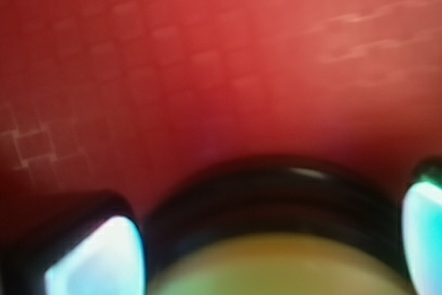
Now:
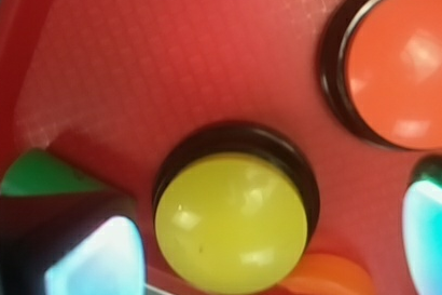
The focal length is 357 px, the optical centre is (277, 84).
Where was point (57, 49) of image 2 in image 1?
out of view
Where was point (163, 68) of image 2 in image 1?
[168, 40]
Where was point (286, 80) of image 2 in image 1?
[418, 94]
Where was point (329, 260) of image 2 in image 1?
out of view
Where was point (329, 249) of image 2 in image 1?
out of view
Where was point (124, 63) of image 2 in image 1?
[89, 20]
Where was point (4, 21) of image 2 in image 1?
out of view
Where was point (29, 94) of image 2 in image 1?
out of view
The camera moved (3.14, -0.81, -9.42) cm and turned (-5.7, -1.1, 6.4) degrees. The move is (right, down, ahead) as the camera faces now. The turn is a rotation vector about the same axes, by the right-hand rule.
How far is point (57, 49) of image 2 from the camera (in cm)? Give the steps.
Same point in image 1: out of view, so can't triangulate
Depth: about 17.6 cm
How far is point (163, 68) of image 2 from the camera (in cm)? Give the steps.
Same point in image 1: (168, 40)
Lens distortion: small
Corrected for the turn = (168, 40) rotated by (5.7, 1.1, -6.4) degrees = (168, 16)
Shift in y = 16 - 68 = -52 px
Pixels from centre = 16 - 84 = -68 px
Depth = (focal length * move down - pixels from centre * move ahead) / shift = (357 * (-0.81) - (-68) * (-9.42)) / (-52) = (-289.17 - 640.56) / (-52) = -929.73 / (-52) = 17.9 cm
